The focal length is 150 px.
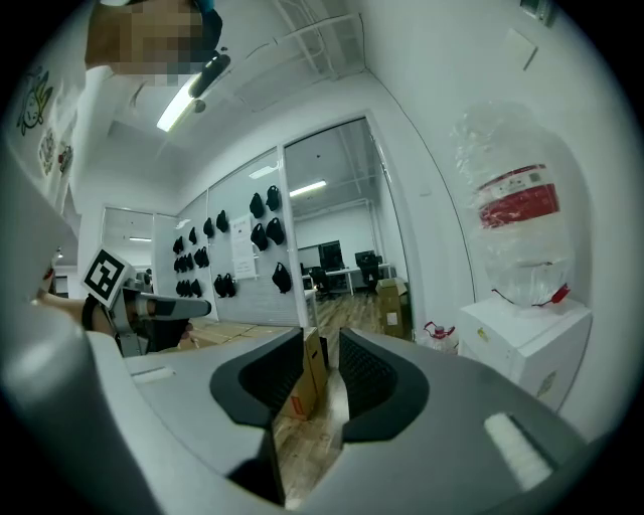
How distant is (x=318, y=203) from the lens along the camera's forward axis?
4.742 meters

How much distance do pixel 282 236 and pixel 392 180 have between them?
1012mm

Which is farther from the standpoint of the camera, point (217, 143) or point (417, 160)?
point (217, 143)

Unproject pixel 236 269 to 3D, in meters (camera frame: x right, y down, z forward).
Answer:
(-0.910, 0.151, 1.520)

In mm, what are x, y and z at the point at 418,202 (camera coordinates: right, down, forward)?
(702, -380, 955)

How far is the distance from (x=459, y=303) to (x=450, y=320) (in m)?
0.176

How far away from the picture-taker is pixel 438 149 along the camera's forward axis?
64.4cm

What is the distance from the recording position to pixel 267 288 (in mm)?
1377

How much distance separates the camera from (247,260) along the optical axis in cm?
147.1

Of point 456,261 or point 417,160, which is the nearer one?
point 456,261

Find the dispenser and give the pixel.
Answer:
[524, 336]

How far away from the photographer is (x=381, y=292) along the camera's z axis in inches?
67.07

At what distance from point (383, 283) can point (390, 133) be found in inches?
83.57

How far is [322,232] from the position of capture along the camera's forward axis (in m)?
4.916

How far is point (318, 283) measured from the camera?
4.387m

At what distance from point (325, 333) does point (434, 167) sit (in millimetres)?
2382

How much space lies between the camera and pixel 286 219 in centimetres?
132.4

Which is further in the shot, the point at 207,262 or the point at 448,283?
the point at 207,262
